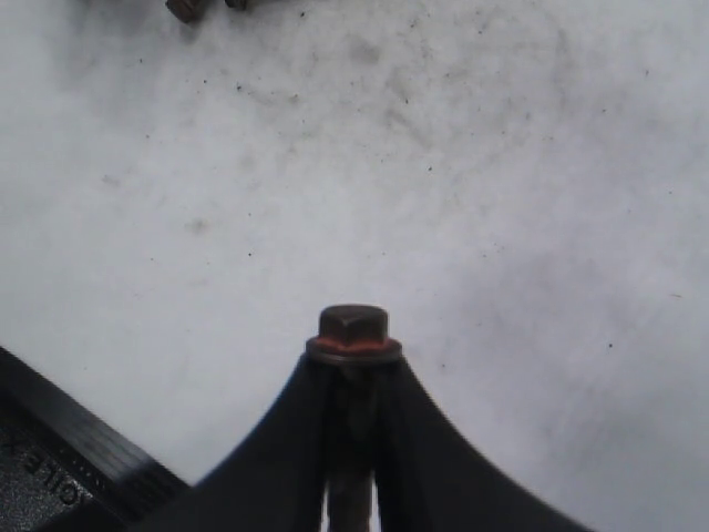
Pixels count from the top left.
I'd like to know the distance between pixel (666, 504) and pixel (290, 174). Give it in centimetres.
I get 25.0 cm.

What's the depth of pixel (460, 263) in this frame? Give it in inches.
Roughly 11.2 in from the viewpoint.

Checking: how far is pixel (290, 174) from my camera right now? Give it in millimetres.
That's 301 mm.

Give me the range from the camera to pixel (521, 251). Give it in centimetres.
It's roughly 28.0 cm from the lens.

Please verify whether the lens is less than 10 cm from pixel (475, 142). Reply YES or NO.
NO

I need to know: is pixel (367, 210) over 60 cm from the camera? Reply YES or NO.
NO

